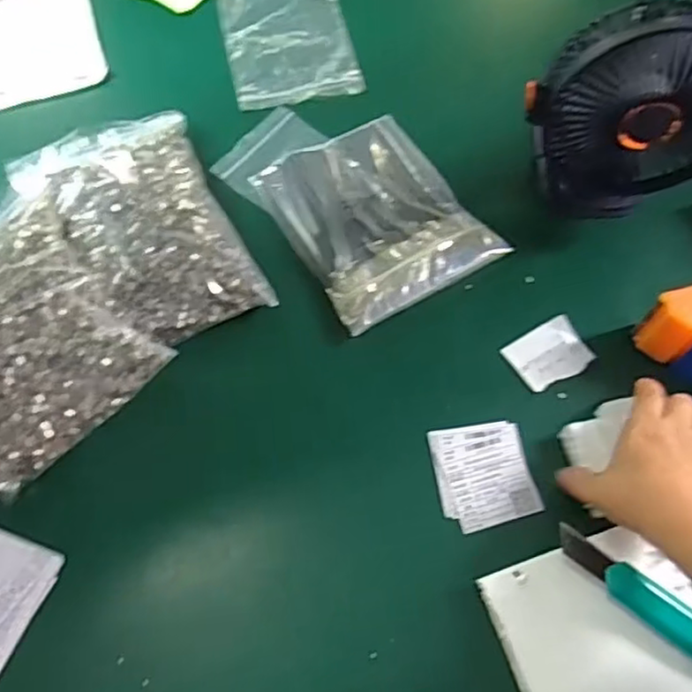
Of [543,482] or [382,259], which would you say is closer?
[543,482]

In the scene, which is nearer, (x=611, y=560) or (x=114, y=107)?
(x=611, y=560)

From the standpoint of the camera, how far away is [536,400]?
50.7 centimetres

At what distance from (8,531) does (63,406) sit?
9.4 centimetres

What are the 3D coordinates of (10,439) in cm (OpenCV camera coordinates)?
(-23.3, 6.5, 45.7)

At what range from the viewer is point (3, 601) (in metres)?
0.44

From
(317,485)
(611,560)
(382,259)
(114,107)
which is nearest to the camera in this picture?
(611,560)

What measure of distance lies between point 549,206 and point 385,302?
18.5 centimetres

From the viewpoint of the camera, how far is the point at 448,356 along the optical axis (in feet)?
1.71

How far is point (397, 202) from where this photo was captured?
579 millimetres

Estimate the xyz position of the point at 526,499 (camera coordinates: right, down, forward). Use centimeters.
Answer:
(13.0, 11.0, 47.3)

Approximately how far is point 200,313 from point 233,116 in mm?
234

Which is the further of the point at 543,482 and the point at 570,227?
the point at 570,227

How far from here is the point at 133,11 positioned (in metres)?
0.70

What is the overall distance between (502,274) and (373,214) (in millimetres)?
121

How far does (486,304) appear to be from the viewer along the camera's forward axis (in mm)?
546

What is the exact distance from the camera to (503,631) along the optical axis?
0.42 metres

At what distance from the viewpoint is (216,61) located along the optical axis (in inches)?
26.52

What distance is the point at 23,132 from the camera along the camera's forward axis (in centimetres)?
63.7

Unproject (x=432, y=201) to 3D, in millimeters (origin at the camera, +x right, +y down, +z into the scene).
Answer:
(76, -127, 580)

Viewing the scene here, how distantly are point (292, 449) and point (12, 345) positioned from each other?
0.21 m

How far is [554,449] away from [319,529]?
0.18 m

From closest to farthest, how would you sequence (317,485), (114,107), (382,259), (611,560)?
(611,560) < (317,485) < (382,259) < (114,107)
